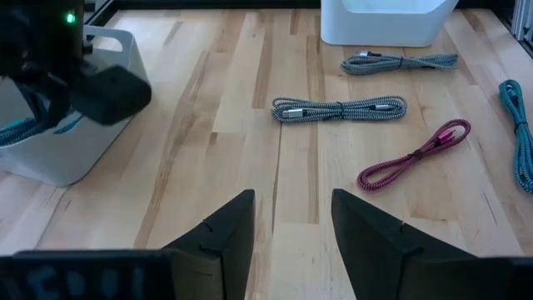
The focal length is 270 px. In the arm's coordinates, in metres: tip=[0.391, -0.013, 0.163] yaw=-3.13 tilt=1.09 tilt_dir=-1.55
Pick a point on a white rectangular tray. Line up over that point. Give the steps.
White rectangular tray: at (387, 20)
Spot straight below the gripper: below the picture
Gap right in the picture: about 0.166 m
Gap up in the picture: about 0.356 m
Picture right, in the arm's axes = (cos(yaw), sin(yaw)) = (cos(-3.13), sin(-3.13)) = (-1.000, -0.012)
Picture up, in the arm's axes = (-sin(yaw), cos(yaw)) = (0.012, -1.000)
Move = gap right * picture right + gap up * picture up = 0.166 * (-1.000, -0.012) + 0.356 * (0.012, -1.000) = (-0.162, -0.358) m
New position = tip + move = (0.391, -0.013) + (-0.162, -0.358) = (0.229, -0.371) m
Length of the move = sqrt((-0.162)^2 + (-0.358)^2) = 0.393 m
Already lined up (within 0.02 m)? 0.393 >= 0.02, so no
